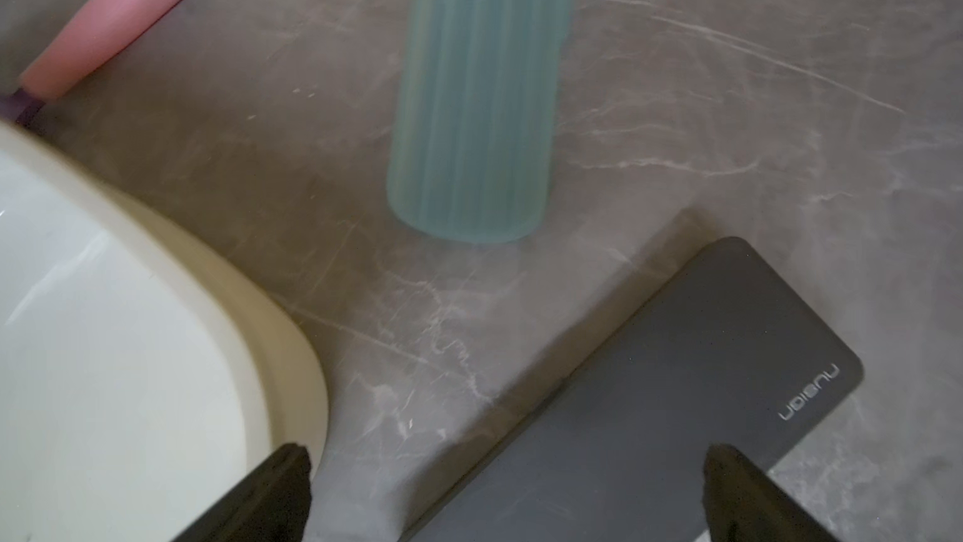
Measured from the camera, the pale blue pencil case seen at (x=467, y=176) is 21 centimeters away.
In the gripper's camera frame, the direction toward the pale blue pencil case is up.
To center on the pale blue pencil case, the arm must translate left.
